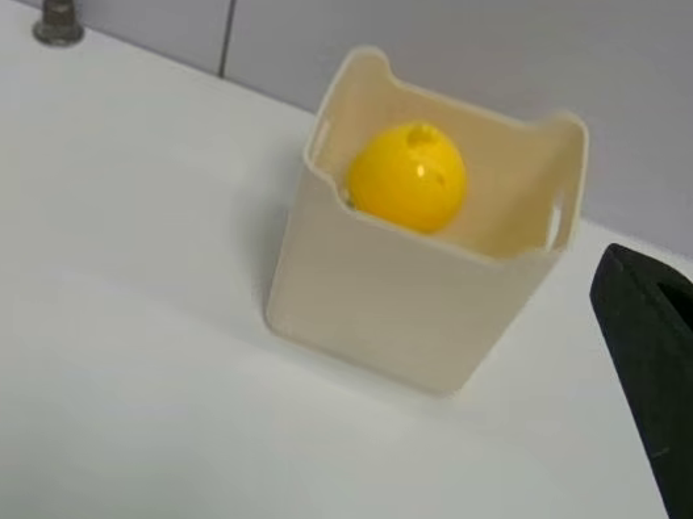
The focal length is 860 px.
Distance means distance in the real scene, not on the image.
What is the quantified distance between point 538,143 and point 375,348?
13.1 cm

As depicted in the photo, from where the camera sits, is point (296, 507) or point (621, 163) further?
point (621, 163)

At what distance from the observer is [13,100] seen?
533 millimetres

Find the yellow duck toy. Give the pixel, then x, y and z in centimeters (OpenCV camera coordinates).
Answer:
(408,176), at (2.6, -3.7, 40.5)

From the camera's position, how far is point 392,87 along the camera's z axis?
0.44m

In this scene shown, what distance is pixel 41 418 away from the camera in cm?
39.3

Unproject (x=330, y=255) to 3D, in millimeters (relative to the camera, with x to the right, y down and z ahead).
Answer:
(-9, -1, 403)

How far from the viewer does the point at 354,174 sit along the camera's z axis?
0.42m

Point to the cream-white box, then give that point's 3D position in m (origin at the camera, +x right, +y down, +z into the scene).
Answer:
[397, 313], at (0.023, 0.026, 0.419)

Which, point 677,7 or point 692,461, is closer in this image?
point 692,461

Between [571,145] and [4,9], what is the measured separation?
401mm

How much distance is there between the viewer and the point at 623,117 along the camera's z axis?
0.52 metres

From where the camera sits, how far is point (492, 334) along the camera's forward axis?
0.42 metres

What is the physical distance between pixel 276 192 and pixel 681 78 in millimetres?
230

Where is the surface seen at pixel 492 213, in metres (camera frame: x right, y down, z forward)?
(0.076, -0.024, 0.484)

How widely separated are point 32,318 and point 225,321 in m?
0.10

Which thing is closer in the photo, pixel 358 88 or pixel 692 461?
pixel 692 461

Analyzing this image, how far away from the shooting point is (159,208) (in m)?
0.51

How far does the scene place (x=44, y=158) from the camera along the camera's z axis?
1.661 feet
